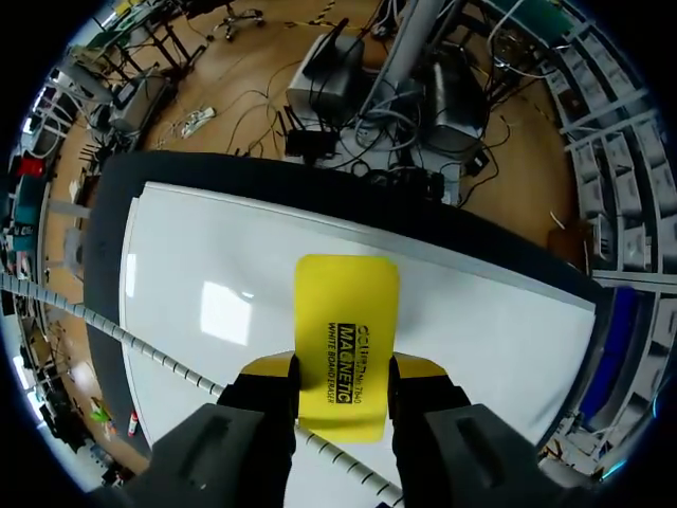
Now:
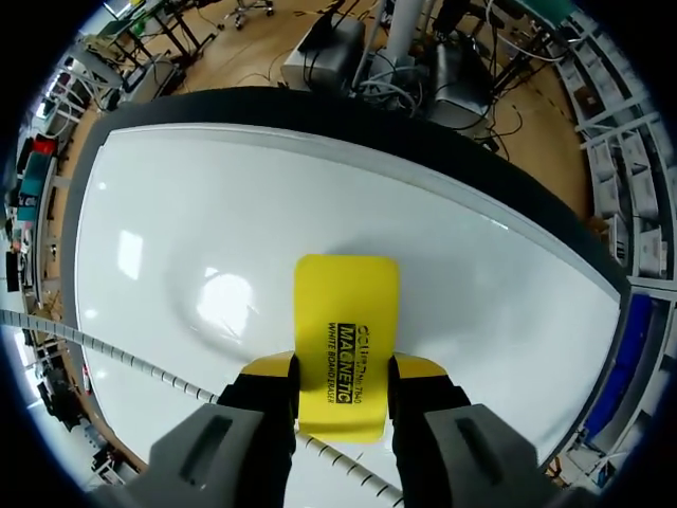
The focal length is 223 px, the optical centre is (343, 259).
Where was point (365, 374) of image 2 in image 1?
moved
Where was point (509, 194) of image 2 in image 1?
[514, 261]
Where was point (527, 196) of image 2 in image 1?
[525, 258]
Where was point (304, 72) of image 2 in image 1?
[310, 97]
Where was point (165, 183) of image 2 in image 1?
[264, 265]
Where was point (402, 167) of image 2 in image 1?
[456, 258]
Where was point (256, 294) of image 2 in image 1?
hidden
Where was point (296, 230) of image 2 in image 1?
hidden
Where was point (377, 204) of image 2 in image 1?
[442, 285]
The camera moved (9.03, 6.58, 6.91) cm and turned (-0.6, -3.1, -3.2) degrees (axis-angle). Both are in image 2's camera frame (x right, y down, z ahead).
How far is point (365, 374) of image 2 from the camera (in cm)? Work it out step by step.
Same point in image 1: it moved, so can't triangulate
Depth ≈ 9.1 cm
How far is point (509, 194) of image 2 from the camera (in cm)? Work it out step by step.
Same point in image 1: (514, 261)
Lens distortion: too large to triangulate
Depth ≈ 14.1 cm
